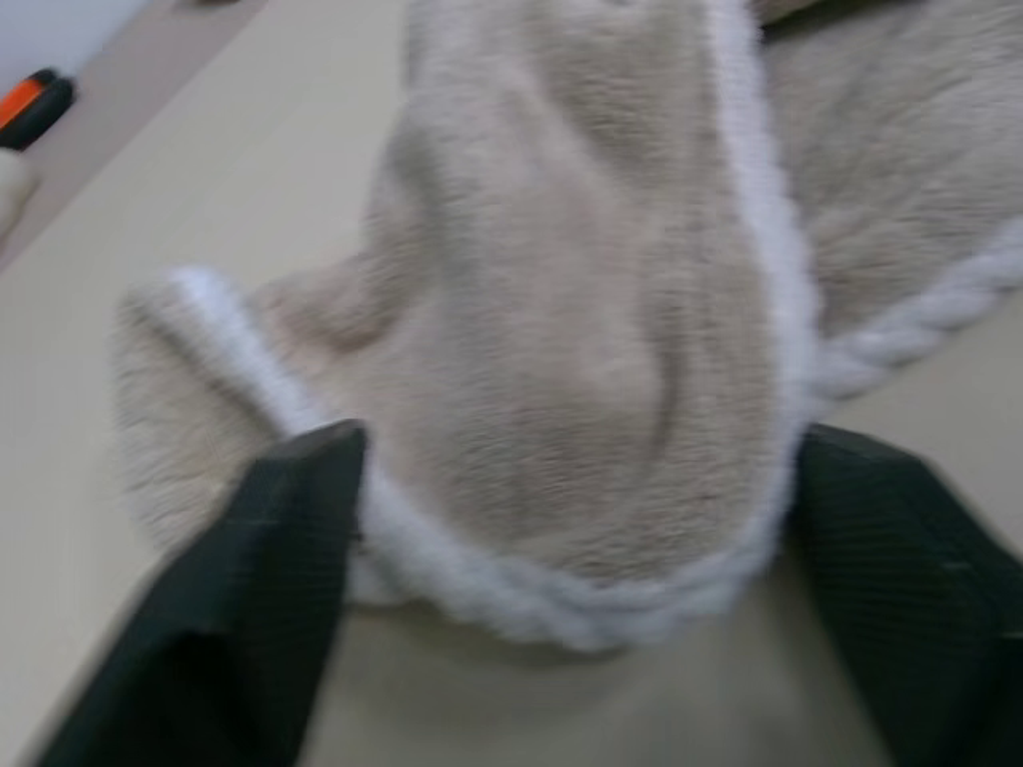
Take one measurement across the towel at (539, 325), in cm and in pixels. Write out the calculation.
Physical size: about 14.8 cm
Edges: (117, 325), (961, 325)
Size in the image = 961 - 117 = 844 px
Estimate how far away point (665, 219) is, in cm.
10.2
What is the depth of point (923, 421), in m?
0.085
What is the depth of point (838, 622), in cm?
8.0
